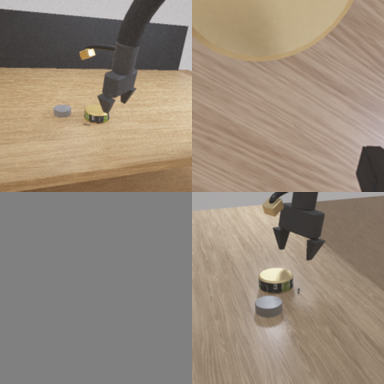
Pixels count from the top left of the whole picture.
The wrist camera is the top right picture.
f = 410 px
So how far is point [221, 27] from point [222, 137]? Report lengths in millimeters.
About 85 mm
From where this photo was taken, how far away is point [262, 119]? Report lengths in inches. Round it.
About 9 in
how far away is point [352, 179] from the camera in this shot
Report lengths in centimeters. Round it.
About 27 cm
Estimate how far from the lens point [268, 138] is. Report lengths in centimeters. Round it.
About 24 cm
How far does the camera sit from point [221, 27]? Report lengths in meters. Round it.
About 0.17 m
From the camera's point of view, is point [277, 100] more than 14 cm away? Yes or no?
Yes
